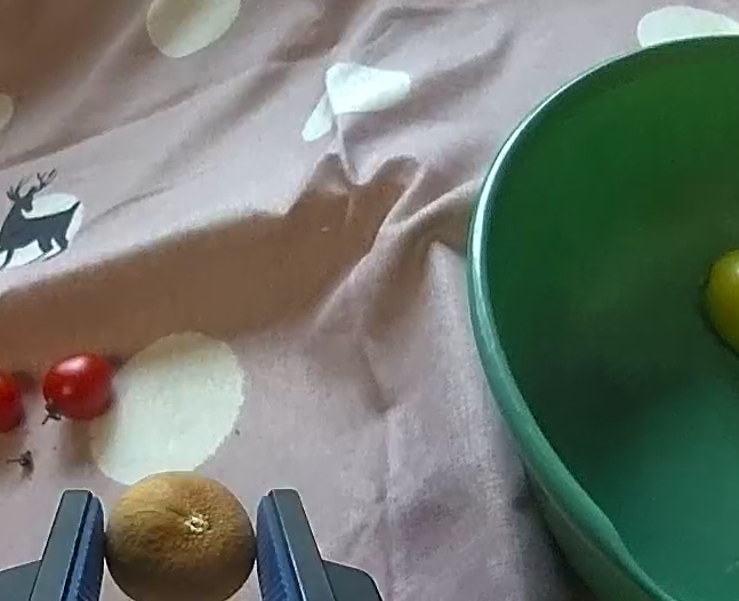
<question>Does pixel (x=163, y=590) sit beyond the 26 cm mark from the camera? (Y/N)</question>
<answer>N</answer>
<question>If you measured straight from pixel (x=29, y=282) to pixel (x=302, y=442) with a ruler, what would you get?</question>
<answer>15 cm</answer>
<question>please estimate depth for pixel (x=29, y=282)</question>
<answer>29 cm</answer>
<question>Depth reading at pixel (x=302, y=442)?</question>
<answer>24 cm</answer>
